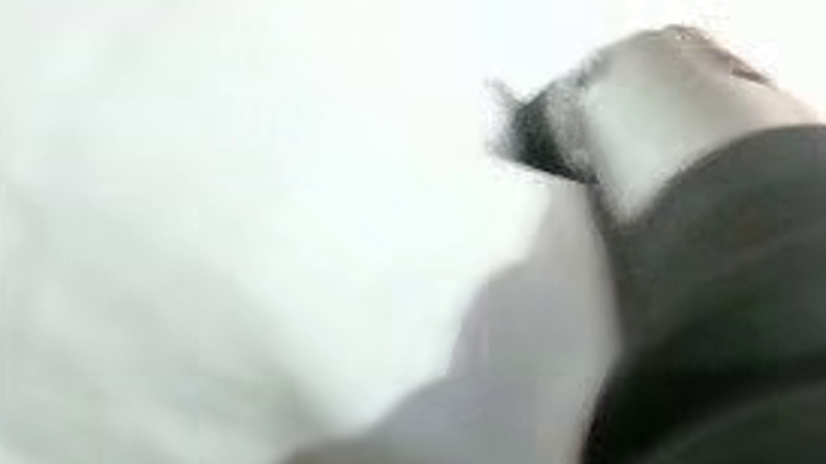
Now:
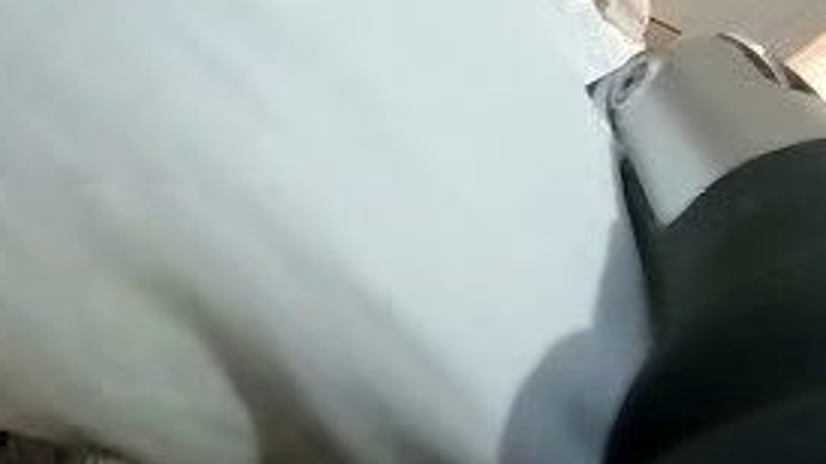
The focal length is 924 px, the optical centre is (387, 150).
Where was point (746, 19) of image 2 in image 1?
out of view
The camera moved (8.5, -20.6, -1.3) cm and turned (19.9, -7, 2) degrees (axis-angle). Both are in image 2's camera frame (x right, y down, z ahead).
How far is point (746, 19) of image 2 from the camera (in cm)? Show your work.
Same point in image 1: out of view, so can't triangulate
Depth: about 292.9 cm
